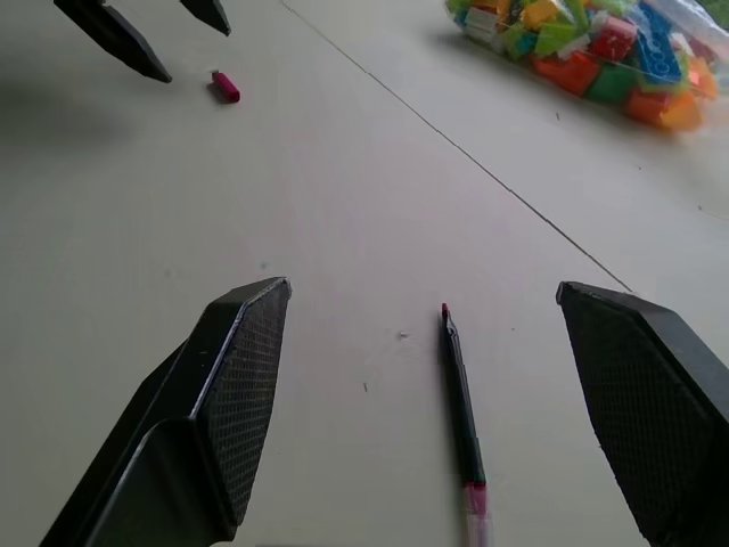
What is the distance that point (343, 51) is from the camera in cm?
46.5

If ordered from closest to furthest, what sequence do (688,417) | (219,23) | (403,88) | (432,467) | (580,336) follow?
(688,417) → (580,336) → (432,467) → (219,23) → (403,88)

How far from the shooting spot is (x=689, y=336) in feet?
0.227

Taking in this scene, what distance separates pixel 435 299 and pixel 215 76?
0.844ft

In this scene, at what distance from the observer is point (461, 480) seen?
0.202 m

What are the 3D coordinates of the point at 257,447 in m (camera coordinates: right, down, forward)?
(-0.018, 0.031, 0.080)

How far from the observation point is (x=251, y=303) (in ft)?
0.244

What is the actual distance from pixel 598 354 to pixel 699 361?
0.84 inches

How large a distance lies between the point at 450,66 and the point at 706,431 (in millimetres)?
505

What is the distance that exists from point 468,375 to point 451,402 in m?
0.025

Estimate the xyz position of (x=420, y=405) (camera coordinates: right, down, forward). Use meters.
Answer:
(0.032, 0.067, 0.228)

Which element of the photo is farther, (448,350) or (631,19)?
(631,19)

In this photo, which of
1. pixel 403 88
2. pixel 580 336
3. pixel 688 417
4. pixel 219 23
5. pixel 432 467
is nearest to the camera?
pixel 688 417

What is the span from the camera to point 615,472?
78mm

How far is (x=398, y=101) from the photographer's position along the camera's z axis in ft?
1.387

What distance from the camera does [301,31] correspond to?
0.475 meters

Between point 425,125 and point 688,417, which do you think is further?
point 425,125

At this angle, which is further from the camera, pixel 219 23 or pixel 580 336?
pixel 219 23

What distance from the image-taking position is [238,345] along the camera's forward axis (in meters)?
0.071

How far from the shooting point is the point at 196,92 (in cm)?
36.3

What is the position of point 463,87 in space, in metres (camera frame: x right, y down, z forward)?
(0.110, -0.196, 0.471)

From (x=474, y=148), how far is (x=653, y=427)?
363mm
